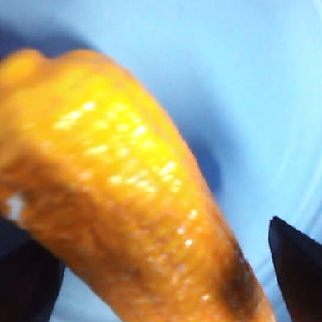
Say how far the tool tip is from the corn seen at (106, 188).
4.4 centimeters

